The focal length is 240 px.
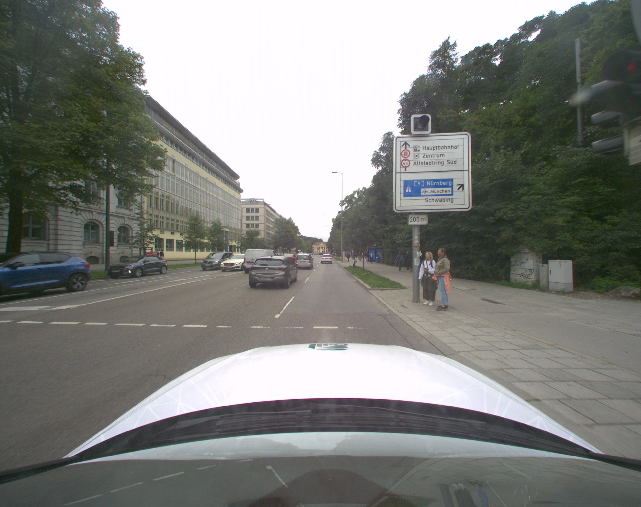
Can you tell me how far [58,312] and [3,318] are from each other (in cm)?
84

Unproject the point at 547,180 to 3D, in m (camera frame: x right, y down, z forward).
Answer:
(9.53, -3.02, 10.25)

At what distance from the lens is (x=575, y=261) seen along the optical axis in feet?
29.1

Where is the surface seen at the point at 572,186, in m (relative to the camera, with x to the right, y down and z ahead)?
(10.01, -2.60, 9.68)

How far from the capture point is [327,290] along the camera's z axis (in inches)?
398

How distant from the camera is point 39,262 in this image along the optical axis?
892cm

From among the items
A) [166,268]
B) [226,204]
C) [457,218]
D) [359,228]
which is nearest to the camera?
[457,218]

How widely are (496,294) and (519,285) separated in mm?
3009

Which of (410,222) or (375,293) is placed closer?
(410,222)

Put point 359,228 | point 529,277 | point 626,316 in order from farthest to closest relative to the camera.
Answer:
point 359,228
point 529,277
point 626,316

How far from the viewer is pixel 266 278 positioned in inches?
385

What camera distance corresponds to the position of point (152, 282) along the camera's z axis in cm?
1248

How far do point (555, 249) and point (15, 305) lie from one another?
1852 centimetres

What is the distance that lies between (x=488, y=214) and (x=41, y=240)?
35020 mm

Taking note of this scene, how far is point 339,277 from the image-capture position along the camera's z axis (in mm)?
16147

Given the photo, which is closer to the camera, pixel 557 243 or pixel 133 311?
pixel 133 311

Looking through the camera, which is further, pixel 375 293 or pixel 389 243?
pixel 389 243

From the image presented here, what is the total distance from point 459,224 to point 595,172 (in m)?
5.00

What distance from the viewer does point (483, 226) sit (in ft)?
37.6

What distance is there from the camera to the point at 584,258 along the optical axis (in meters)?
8.88

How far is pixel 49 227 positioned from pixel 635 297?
1504 inches

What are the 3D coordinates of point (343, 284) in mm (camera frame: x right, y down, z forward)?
(959, 1634, 12145)

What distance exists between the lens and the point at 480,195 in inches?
458
